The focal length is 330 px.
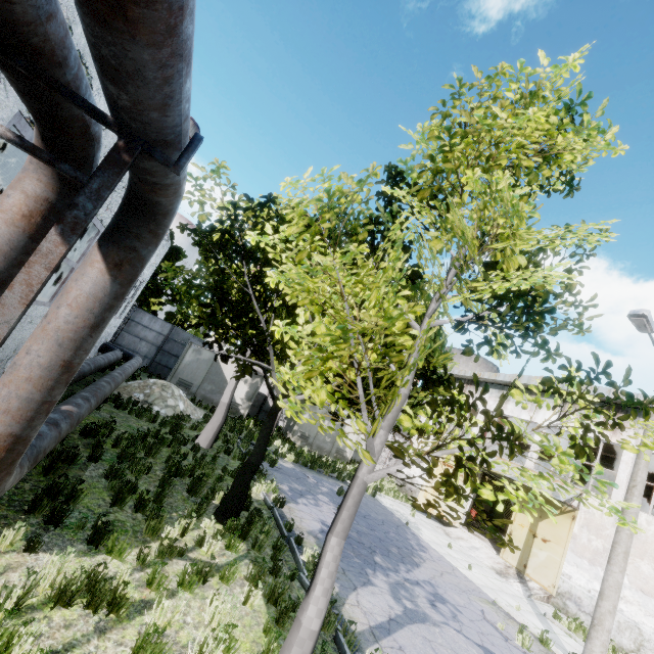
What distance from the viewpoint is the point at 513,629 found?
10.0 meters

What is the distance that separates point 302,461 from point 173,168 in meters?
17.9

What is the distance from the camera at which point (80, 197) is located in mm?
2363

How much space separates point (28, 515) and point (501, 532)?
33.0 m

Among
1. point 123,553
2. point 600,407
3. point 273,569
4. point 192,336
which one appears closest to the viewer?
point 600,407

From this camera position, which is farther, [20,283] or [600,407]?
[600,407]

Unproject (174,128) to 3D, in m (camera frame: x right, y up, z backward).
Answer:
(-1.17, 1.52, -2.50)

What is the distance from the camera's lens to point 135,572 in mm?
5141

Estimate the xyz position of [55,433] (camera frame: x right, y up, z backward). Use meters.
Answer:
(-4.58, -1.80, -5.52)

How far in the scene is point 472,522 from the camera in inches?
997

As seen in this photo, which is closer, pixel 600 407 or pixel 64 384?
pixel 600 407

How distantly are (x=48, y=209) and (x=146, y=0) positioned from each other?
10.4 feet

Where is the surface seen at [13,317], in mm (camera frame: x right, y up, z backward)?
(-2114, 66, -2207)

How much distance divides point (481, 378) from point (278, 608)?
2138cm

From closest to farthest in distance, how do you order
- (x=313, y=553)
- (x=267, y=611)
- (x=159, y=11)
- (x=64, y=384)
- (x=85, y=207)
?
(x=159, y=11) < (x=85, y=207) < (x=64, y=384) < (x=267, y=611) < (x=313, y=553)

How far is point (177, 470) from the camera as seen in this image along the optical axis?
9031mm

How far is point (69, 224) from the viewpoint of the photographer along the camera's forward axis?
234cm

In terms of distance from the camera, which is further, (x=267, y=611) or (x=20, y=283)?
(x=267, y=611)

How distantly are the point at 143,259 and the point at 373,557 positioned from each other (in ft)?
35.9

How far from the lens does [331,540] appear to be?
4195 mm

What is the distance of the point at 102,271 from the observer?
380 cm

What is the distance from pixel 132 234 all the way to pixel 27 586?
15.1 feet

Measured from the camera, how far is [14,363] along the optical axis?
3559mm
